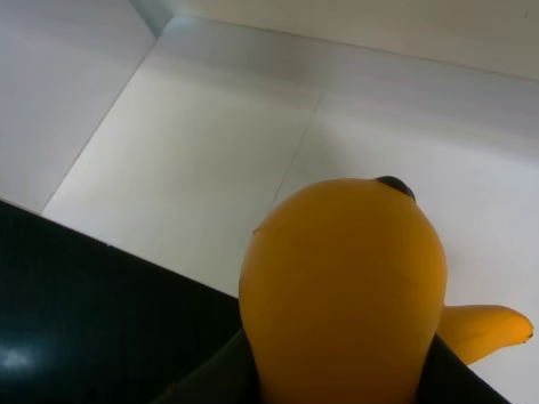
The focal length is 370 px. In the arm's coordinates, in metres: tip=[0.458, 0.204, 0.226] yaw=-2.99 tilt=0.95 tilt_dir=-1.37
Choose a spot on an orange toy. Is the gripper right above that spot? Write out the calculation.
Orange toy: pixel (345, 299)
Spot straight below the gripper: (320, 343)
Offset right in the picture ≈ 0.009 m
Offset up in the picture ≈ 0.005 m
Picture right, in the arm's axes = (cos(yaw), sin(yaw)) = (cos(-2.99), sin(-2.99)) = (-0.989, -0.151)
Picture up, in the arm's axes = (-sin(yaw), cos(yaw)) = (0.151, -0.989)
Move = offset right * picture right + offset up * picture up = 0.009 * (-0.989, -0.151) + 0.005 * (0.151, -0.989) = (-0.008, -0.006) m
Target = tip + move = (0.458, 0.204) + (-0.008, -0.006) = (0.450, 0.198) m
Distance to move = sqrt((-0.008)^2 + (-0.006)^2) = 0.010 m
Lined up (within 0.02 m)? 0.010 < 0.02, so yes
